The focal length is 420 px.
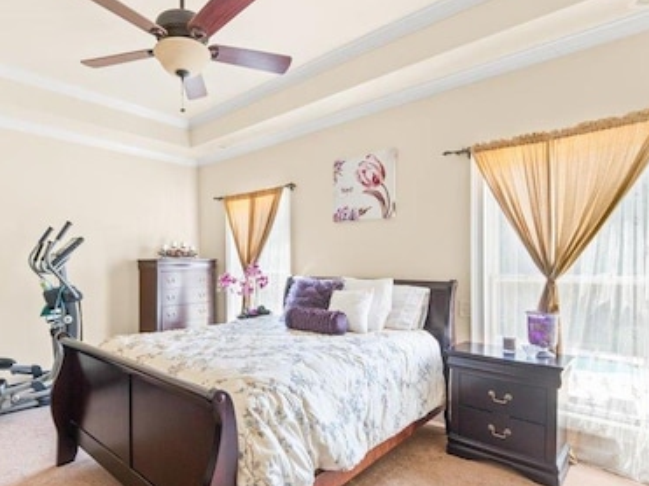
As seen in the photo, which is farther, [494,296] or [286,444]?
[494,296]

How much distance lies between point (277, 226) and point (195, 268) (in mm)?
1184

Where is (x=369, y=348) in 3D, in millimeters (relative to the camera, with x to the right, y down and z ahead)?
(252, 678, 2704)

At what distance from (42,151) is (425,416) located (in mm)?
4370

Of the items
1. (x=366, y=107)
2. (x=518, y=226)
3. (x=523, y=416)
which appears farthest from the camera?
(x=366, y=107)

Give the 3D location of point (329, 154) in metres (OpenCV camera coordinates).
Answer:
(-0.01, -0.89, 4.44)

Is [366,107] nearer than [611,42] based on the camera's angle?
No

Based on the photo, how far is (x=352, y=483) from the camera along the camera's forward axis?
255cm

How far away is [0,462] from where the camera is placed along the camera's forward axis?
239 centimetres

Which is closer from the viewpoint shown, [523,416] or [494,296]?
[523,416]

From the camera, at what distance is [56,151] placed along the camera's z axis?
4.11 m

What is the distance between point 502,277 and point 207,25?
2711 mm

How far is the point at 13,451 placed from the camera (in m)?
2.54

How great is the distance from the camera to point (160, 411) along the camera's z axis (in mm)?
1829

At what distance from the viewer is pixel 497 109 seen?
11.6 ft

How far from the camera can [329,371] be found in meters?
2.20

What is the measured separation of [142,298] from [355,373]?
3311 millimetres

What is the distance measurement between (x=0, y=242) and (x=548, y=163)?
15.4 ft

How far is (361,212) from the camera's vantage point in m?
4.16

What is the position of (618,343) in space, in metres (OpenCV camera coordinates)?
(1.80, 0.66, 3.03)

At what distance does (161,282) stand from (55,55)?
8.09 feet

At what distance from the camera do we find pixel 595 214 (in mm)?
3071

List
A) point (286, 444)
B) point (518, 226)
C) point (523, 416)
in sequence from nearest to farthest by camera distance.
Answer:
point (286, 444), point (523, 416), point (518, 226)
